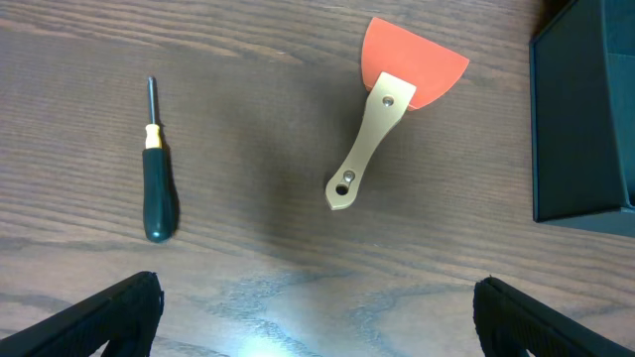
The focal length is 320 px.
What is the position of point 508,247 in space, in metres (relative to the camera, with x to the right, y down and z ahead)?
(0.155, 0.056, 0.263)

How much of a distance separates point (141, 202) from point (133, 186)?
0.053 ft

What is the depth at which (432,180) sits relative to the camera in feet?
0.91

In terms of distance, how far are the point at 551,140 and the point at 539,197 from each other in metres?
0.05

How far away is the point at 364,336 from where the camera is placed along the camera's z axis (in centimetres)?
24.4

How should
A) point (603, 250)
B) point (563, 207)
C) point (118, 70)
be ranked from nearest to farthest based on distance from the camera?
point (563, 207) → point (603, 250) → point (118, 70)

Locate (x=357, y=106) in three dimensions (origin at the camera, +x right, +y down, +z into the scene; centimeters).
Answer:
(3.4, -6.6, 29.3)

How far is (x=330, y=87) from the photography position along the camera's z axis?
0.30 metres

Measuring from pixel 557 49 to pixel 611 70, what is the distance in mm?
79

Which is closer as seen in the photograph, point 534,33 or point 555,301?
point 555,301

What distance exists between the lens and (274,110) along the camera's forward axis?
29.1cm

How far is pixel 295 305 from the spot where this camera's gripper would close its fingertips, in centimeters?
16.8

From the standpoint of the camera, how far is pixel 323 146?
11.15 inches

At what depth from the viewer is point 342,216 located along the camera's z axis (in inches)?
10.53

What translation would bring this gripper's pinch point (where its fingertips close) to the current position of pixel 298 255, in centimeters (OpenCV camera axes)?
(-1.6, 2.8, 16.4)

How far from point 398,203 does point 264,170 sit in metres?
0.12

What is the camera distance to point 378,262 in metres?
0.26

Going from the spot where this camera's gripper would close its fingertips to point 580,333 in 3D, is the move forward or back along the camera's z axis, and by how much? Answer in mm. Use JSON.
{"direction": "back", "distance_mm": 33}

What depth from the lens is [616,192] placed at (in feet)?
0.65

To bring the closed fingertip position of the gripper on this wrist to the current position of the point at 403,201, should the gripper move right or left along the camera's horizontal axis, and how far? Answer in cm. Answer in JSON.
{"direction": "right", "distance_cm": 7.1}

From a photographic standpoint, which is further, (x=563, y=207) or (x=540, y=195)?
(x=540, y=195)

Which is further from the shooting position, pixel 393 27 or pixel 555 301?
pixel 393 27

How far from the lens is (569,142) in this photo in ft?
0.80

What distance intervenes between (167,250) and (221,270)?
4.8 cm

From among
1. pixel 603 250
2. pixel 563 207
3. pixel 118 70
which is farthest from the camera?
pixel 118 70

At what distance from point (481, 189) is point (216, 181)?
0.743 ft

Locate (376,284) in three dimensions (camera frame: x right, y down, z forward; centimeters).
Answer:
(4.5, 8.3, 25.4)
